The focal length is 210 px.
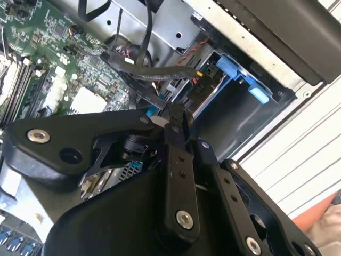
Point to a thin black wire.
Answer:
(160, 75)

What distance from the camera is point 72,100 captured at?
327 millimetres

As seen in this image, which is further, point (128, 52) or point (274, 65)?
point (128, 52)

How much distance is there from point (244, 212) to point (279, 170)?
343mm

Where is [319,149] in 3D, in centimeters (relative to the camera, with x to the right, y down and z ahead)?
(25.0, 3.7, 34.9)

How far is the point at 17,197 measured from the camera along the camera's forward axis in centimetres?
6.9

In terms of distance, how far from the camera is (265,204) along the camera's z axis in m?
0.10

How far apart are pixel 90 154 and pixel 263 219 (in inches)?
3.13

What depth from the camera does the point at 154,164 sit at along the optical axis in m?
0.10

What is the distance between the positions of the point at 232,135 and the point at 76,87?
0.24 m

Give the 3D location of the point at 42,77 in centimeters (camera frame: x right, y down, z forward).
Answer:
(-18.8, -7.4, 30.8)

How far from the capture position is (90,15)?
23.7 cm

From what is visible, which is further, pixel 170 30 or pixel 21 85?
pixel 21 85

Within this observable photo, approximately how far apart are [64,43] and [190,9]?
0.20 m

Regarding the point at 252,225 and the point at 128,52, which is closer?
the point at 252,225

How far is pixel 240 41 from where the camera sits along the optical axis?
0.440 ft

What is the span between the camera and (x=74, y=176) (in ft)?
0.22

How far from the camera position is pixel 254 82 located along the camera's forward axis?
15.9 centimetres
